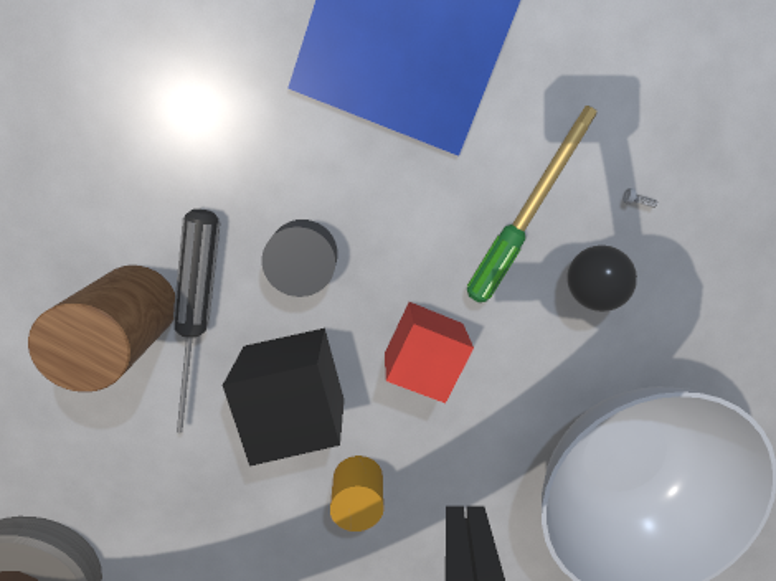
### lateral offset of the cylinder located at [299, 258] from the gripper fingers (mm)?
Left 76 millimeters.

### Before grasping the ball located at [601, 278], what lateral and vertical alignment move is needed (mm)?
Right 93 millimeters; up 1 millimeter.

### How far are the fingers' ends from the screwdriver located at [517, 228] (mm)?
222 millimeters.

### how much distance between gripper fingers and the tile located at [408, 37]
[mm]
254 millimeters.

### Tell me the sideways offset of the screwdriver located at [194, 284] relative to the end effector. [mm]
Left 136 millimeters.

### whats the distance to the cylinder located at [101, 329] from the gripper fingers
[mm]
214 millimeters.

